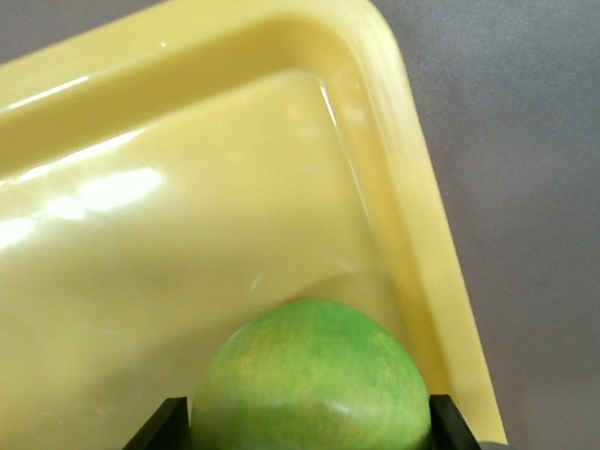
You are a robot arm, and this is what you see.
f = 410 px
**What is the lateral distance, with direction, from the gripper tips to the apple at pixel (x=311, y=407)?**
0.3 cm to the right

